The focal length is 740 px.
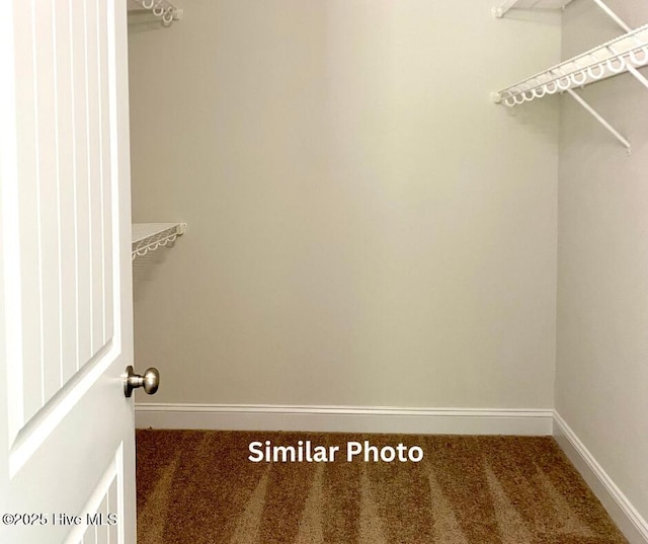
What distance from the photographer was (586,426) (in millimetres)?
2543

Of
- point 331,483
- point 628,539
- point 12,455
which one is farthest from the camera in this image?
point 331,483

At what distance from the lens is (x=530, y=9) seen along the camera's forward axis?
109 inches

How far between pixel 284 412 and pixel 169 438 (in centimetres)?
46

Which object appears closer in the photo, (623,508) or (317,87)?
(623,508)

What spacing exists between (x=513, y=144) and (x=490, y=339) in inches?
30.0

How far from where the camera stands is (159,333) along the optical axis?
2982mm

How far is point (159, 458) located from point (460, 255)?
1367 millimetres

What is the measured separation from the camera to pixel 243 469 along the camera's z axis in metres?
2.62

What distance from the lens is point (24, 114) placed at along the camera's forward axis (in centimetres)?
76

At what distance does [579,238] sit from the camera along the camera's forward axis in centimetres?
260

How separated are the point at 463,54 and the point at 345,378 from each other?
1333mm

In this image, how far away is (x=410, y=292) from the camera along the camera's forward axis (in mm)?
2916

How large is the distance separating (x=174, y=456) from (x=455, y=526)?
1073mm

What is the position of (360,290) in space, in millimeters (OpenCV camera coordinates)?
(146, 72, 2922)

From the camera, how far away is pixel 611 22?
7.45ft

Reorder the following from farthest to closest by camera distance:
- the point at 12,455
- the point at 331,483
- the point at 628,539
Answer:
the point at 331,483, the point at 628,539, the point at 12,455

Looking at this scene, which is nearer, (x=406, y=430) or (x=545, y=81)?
(x=545, y=81)

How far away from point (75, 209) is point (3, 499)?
0.37 m

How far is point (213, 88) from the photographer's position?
2.86 metres

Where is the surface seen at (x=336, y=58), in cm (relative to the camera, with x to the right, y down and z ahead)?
(5, -81, 282)

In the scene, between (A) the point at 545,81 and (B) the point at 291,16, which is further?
(B) the point at 291,16

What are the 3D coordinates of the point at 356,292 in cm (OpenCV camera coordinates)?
(13, 8, 292)
